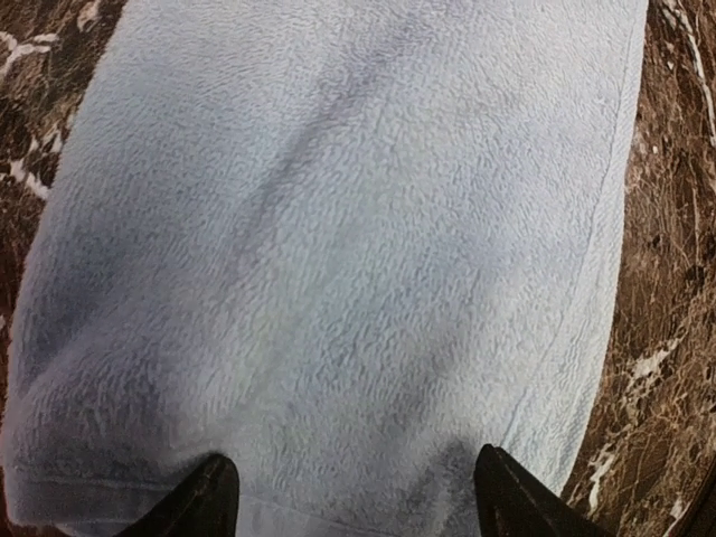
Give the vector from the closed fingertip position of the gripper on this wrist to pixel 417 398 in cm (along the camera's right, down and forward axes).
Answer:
(1.6, -1.9, 0.6)

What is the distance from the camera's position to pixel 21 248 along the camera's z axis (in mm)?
105

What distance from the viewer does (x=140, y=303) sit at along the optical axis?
0.306 feet

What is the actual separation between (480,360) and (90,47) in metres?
0.171

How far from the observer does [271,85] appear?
0.096m

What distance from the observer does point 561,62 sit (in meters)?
0.101

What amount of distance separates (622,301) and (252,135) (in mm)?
129

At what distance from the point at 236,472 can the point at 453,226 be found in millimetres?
89

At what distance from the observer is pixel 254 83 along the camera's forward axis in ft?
0.313

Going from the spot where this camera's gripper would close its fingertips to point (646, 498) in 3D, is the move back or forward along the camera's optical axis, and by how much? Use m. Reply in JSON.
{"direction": "forward", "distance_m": 0.018}

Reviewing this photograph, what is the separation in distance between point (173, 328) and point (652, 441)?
17.8 centimetres

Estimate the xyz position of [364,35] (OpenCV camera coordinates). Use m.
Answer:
(0.005, -0.067, 0.096)

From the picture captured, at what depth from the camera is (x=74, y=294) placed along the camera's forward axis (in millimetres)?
91

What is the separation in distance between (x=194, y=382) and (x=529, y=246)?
0.328ft

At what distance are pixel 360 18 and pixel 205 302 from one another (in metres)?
0.091

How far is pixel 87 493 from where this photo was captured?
8.6 centimetres

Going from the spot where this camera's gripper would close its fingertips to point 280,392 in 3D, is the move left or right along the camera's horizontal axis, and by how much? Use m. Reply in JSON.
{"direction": "left", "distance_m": 0.020}

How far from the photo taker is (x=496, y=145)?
100mm

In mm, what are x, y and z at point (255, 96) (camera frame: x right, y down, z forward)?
(-25, -47, 96)

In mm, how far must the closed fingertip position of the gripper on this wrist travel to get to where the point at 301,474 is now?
16

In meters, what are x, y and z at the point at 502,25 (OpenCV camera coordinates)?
(0.049, -0.078, 0.098)

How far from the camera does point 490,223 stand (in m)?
0.101
